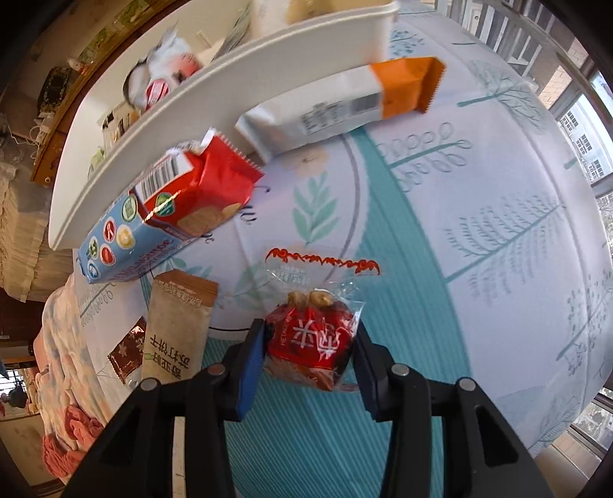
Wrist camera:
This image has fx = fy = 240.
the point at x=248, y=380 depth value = 7 centimeters
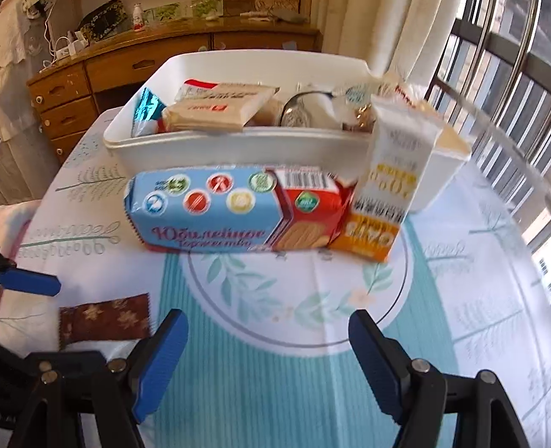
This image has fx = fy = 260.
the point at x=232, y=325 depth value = 16 centimeters
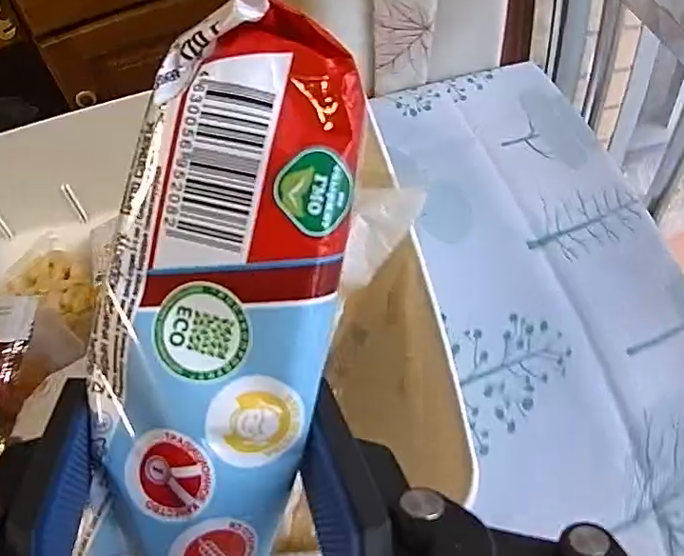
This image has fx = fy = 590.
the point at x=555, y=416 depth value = 27 centimeters
